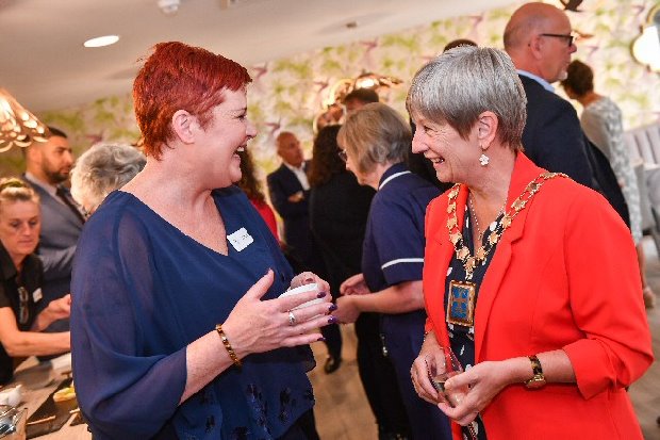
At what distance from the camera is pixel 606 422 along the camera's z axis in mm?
1340

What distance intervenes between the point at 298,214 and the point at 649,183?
3328 millimetres

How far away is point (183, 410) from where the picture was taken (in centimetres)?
137

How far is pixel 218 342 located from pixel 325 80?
280 inches

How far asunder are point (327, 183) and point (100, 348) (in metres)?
2.37

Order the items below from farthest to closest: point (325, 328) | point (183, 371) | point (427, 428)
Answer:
point (325, 328), point (427, 428), point (183, 371)

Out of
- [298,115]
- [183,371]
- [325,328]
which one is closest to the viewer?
[183,371]

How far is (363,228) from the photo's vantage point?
11.4 ft

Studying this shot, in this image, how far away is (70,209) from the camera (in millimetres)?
4434

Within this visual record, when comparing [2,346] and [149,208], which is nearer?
[149,208]

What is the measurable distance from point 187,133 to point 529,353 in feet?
2.91

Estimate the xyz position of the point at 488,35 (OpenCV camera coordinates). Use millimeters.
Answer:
(2002, -2332, 8047)

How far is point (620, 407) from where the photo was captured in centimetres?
137

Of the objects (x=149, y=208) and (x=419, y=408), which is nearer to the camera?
(x=149, y=208)

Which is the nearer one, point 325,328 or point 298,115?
point 325,328

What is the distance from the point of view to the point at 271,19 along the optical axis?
5320 millimetres

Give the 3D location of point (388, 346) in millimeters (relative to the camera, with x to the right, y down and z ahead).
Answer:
(231, 505, 2531)

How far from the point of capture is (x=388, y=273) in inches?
89.9

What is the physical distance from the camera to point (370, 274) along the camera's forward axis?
2.50 meters

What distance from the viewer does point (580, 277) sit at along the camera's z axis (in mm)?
1291

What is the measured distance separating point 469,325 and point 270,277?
486 mm

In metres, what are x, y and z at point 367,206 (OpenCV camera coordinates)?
(0.21, -0.08, 3.51)

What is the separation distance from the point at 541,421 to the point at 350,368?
3.99 m
